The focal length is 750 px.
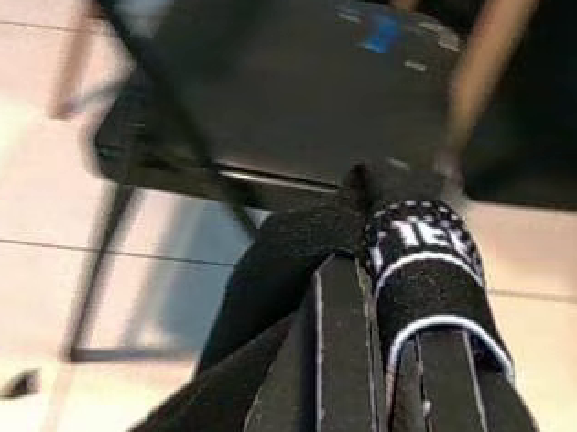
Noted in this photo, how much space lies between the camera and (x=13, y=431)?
0.908m

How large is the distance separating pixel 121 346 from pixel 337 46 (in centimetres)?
47.2

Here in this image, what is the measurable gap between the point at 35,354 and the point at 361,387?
0.968m

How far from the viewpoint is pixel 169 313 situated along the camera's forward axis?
1.030m

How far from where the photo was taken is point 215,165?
722mm

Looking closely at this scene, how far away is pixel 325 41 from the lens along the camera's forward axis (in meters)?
0.868

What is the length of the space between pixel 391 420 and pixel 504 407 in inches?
0.50

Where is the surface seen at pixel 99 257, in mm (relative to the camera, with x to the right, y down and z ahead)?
(-203, 44, 825)

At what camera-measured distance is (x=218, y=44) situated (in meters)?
0.843

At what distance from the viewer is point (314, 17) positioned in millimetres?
893

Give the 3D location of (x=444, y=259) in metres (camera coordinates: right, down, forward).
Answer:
(0.020, 0.006, 0.098)

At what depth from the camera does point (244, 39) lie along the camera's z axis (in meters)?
0.853

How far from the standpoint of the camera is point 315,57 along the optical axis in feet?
2.782

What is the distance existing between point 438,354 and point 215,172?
24.36 inches

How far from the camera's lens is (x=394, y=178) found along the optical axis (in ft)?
0.422

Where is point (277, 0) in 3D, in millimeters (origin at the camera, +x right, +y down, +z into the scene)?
(-13, -264, 905)

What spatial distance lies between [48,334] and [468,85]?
64.1cm

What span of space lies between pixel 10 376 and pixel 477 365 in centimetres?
96.0
